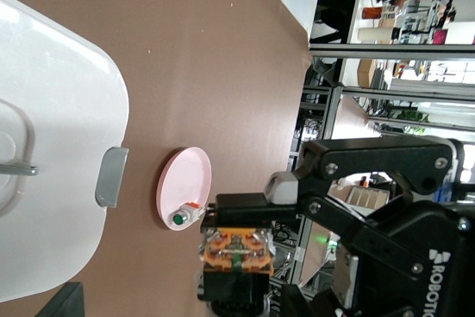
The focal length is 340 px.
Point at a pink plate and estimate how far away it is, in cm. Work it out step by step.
Position in the image: (185, 180)
Edges: (173, 230), (194, 147)
Size in the image = sqrt((194 - 173)^2 + (230 - 147)^2) = 86 px
Physical size ≈ 18.4 cm
Depth = focal length * physical size / size in the image = 340 * 18.4 / 86 = 72.7 cm
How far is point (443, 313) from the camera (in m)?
0.178
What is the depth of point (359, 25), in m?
1.908
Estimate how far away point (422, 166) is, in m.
0.174
